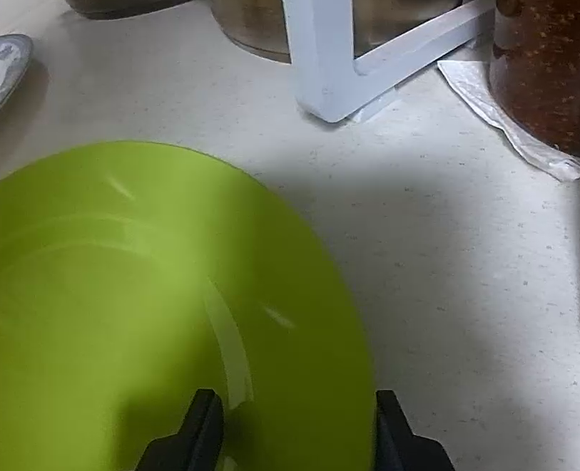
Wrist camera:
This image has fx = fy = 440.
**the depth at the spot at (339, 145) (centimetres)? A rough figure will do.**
18 centimeters

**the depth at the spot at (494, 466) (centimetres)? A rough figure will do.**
10 centimeters

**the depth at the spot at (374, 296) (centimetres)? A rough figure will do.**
14 centimeters

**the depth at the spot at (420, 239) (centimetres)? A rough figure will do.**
15 centimeters

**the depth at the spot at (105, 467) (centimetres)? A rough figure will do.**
11 centimeters

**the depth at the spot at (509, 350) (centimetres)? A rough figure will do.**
12 centimeters

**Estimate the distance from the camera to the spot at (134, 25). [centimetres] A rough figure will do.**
27 centimeters

